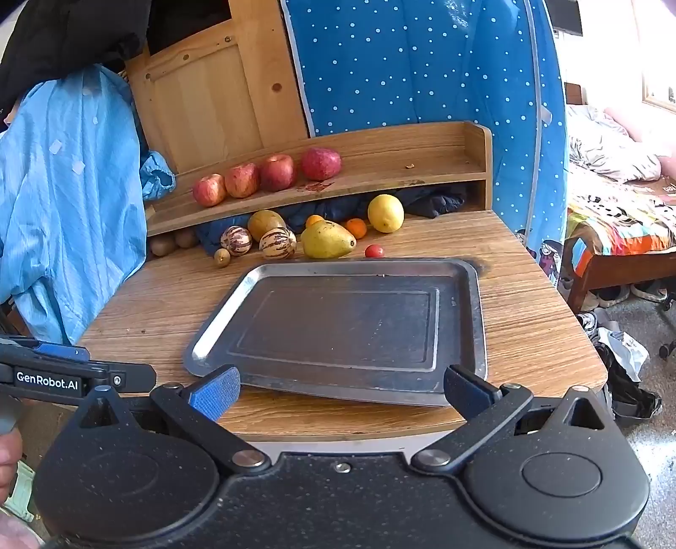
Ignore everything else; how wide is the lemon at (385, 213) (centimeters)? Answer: 5.5 centimeters
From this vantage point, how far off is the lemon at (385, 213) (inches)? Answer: 17.5 inches
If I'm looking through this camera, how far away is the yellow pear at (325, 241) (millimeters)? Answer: 406 millimeters
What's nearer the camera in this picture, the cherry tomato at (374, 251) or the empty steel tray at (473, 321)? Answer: The empty steel tray
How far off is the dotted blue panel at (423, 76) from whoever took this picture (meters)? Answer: 0.449 meters
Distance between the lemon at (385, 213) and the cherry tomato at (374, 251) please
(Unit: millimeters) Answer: 72 millimeters
